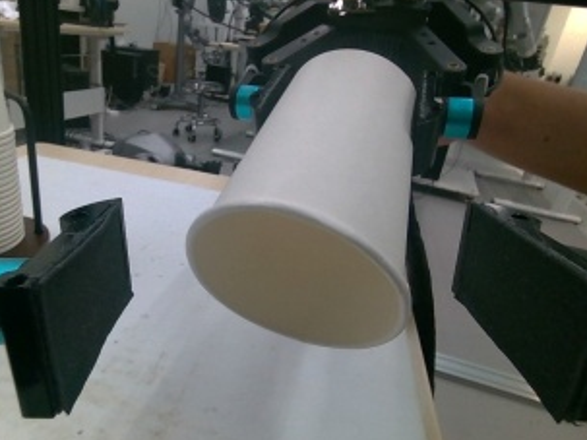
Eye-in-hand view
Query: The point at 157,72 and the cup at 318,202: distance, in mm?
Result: 4045 mm
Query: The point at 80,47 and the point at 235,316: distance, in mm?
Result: 3465 mm
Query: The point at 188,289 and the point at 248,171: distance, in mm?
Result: 249 mm
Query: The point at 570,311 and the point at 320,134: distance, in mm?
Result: 71 mm
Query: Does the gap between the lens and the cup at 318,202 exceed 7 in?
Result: No
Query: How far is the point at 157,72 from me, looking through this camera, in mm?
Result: 3711 mm
